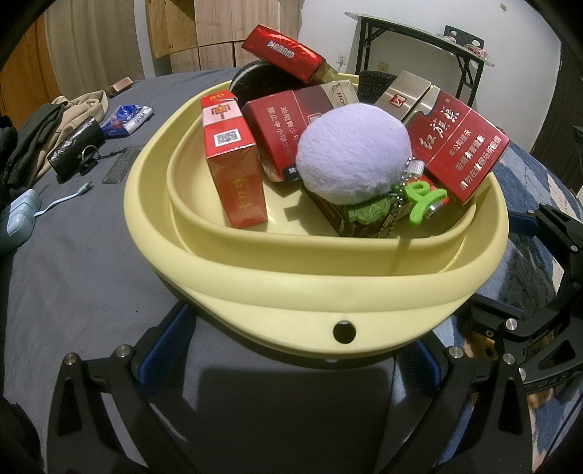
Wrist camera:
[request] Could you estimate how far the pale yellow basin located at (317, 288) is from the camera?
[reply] about 6.1 centimeters
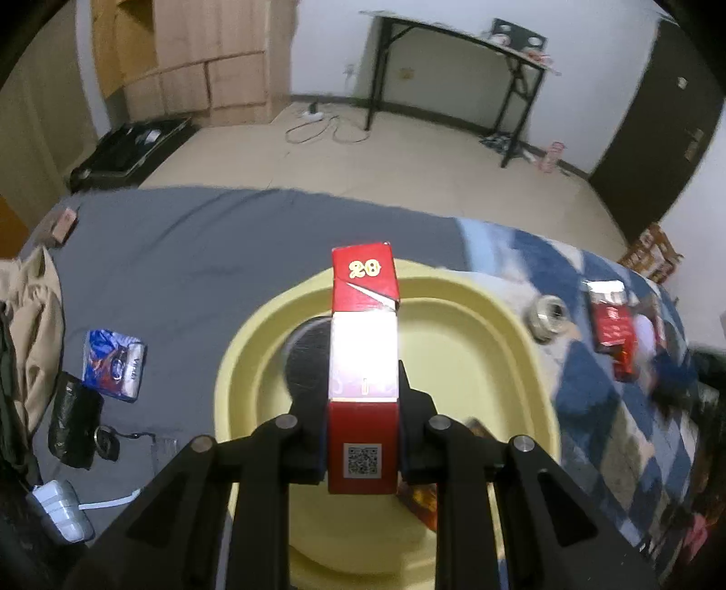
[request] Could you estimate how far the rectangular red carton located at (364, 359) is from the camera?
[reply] about 9.3 centimeters
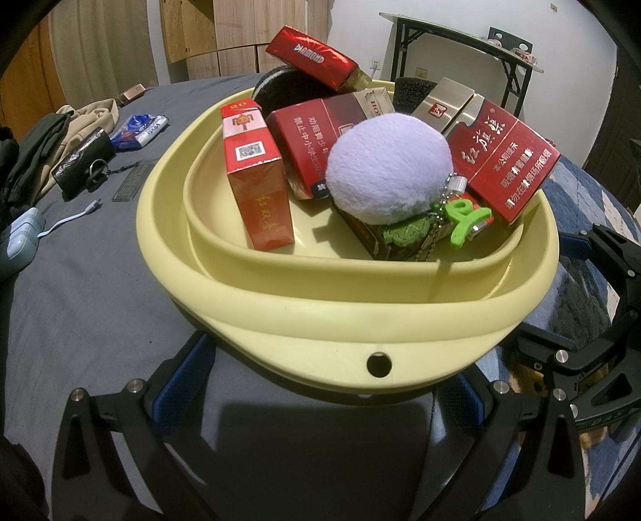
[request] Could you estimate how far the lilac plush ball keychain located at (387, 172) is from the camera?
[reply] about 8.1 centimeters
